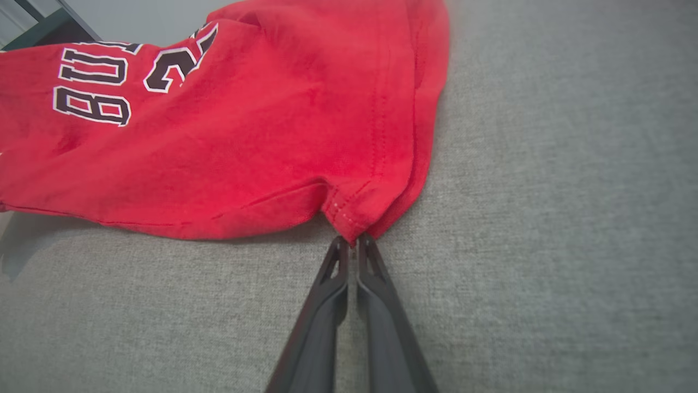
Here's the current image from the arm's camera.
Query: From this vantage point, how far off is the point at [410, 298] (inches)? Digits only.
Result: 3.7
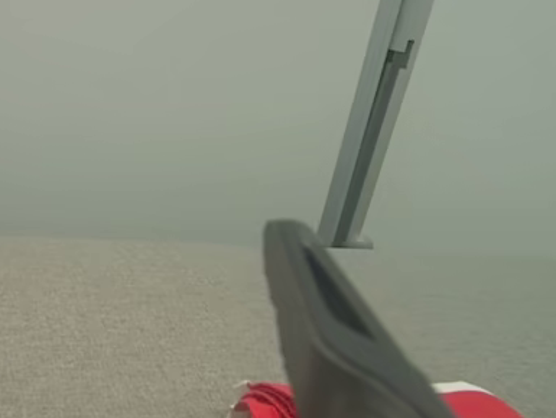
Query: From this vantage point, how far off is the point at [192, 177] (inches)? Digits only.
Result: 33.1
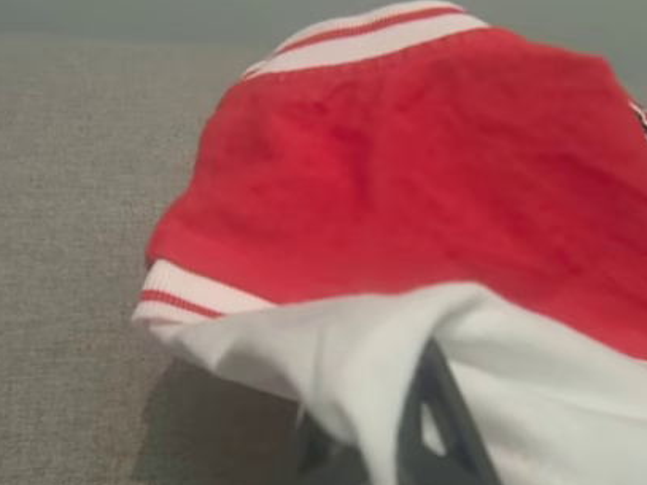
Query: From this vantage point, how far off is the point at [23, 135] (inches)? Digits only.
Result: 11.9
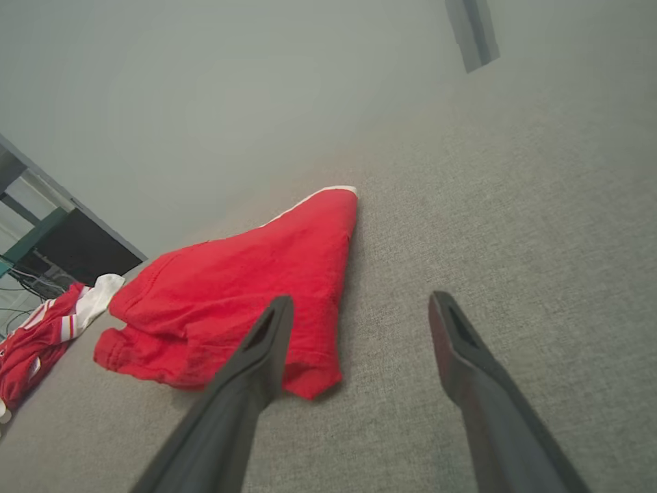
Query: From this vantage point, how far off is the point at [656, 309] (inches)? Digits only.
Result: 4.6
